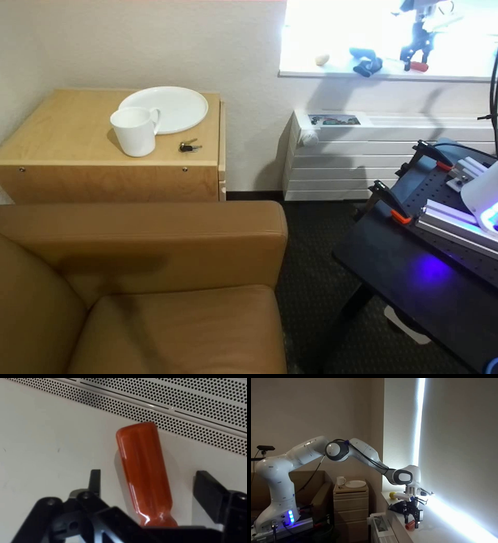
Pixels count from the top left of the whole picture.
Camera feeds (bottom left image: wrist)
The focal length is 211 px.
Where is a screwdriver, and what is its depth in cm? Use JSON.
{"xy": [146, 475], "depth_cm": 14.2}
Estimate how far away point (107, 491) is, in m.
0.172
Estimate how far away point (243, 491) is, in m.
0.149
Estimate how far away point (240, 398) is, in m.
0.286
